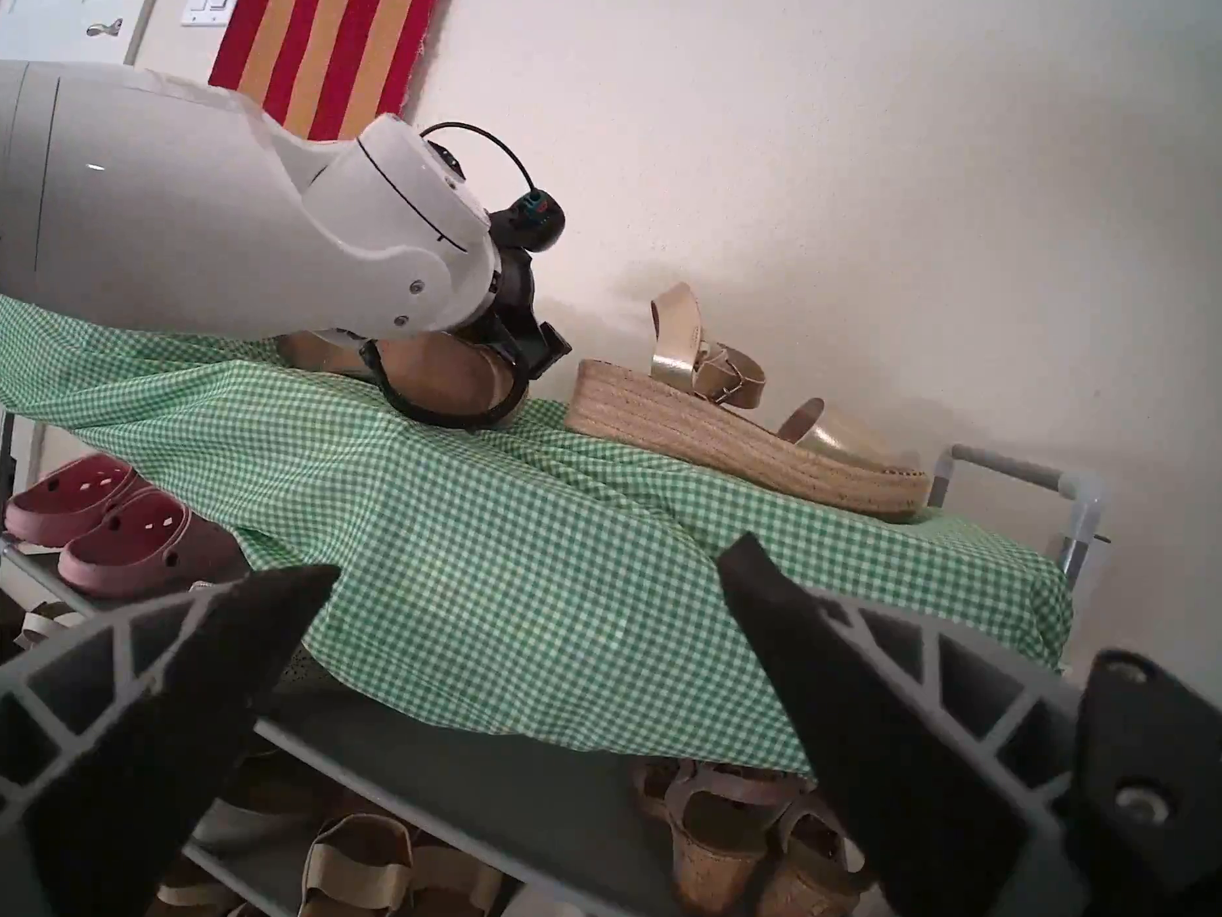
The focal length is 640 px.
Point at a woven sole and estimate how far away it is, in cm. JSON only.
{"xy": [617, 402], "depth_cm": 42.8}
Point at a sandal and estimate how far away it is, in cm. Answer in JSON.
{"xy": [722, 806], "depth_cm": 41.2}
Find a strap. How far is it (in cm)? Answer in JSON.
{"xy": [699, 366], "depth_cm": 40.9}
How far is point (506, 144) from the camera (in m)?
0.734
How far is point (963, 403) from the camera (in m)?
0.569
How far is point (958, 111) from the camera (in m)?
0.570
